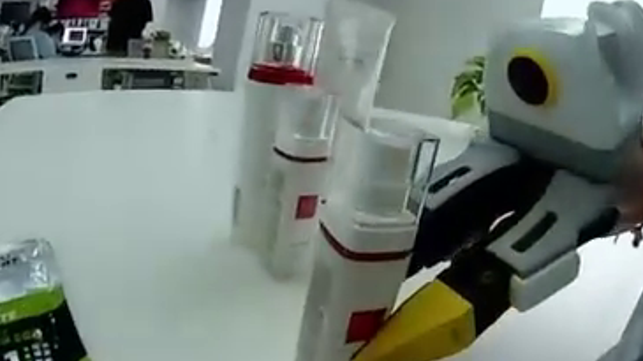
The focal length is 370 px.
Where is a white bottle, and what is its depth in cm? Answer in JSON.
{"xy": [369, 213], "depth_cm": 11.2}
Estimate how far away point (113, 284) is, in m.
0.191
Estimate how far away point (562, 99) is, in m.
0.127
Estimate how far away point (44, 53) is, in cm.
203.1
